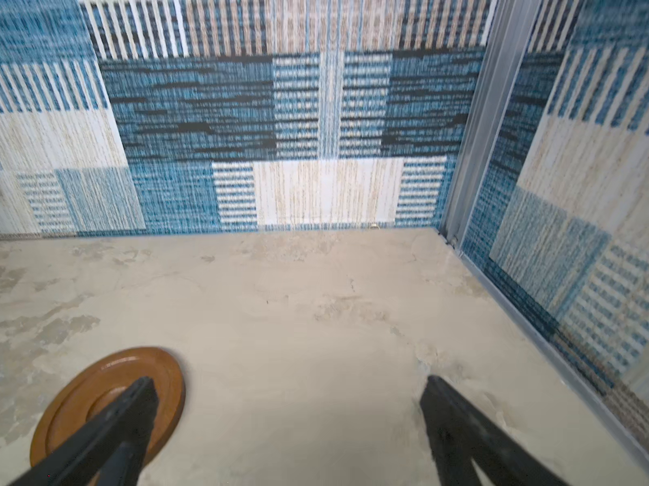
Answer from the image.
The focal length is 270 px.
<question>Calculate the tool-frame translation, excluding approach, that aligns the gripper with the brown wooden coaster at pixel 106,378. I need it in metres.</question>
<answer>Go 0.170 m to the left and 0.130 m down.</answer>
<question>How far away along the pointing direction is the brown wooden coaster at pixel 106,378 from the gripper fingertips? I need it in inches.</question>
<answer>Something like 4.2 in.</answer>
